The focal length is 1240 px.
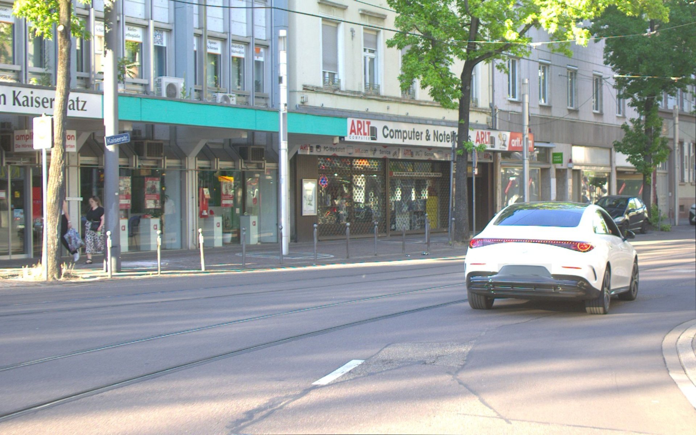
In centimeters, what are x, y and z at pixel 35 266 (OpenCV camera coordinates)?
(-678, 117, 2713)

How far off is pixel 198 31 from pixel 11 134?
7.35m

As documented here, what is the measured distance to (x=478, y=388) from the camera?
10.1 metres

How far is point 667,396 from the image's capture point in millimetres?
9781

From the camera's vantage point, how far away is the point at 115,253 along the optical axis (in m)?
26.6

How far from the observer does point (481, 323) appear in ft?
49.3

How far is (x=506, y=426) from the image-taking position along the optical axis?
849 cm

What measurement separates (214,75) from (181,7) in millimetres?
2277

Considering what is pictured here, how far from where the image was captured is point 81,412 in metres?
8.74

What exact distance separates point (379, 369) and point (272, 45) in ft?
93.9

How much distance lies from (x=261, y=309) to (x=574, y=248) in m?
4.41

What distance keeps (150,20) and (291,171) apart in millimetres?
5728

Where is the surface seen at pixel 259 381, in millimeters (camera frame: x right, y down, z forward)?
(-715, 1381, 10280)

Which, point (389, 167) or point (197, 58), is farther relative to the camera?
point (389, 167)

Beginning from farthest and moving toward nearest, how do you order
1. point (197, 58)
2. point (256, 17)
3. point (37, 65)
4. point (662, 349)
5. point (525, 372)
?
point (256, 17) → point (197, 58) → point (37, 65) → point (662, 349) → point (525, 372)

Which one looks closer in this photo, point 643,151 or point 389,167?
point 389,167

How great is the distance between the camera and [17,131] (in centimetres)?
2985

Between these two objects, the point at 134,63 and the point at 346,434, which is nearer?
the point at 346,434

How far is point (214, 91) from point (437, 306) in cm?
2035

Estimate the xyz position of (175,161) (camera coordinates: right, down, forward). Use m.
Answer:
(-4.68, -1.41, 34.22)

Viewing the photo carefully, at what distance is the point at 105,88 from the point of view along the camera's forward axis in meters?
31.3

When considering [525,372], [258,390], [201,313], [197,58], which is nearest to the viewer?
[258,390]

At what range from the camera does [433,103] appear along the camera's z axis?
46329 mm
